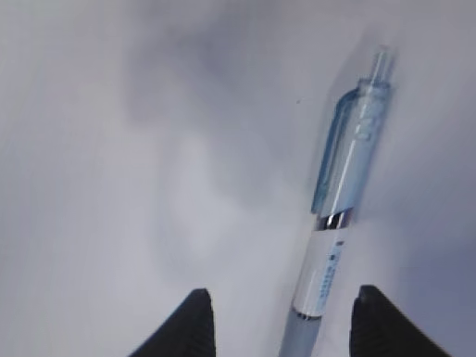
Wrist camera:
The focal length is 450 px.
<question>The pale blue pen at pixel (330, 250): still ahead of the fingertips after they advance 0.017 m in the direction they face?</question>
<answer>Yes.</answer>
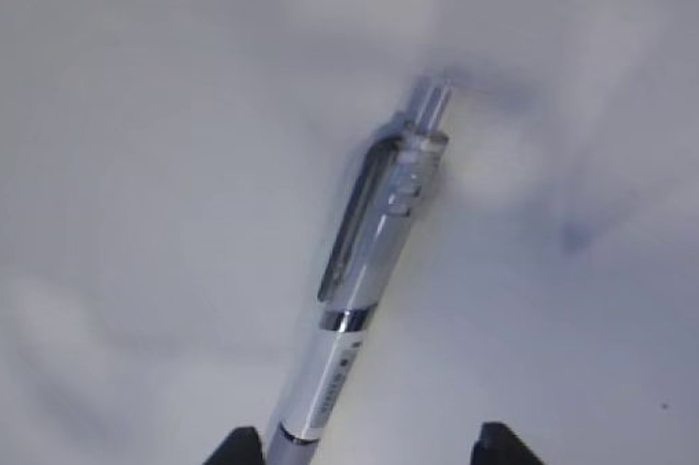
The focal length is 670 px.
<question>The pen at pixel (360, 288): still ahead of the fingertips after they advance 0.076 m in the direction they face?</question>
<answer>No.</answer>
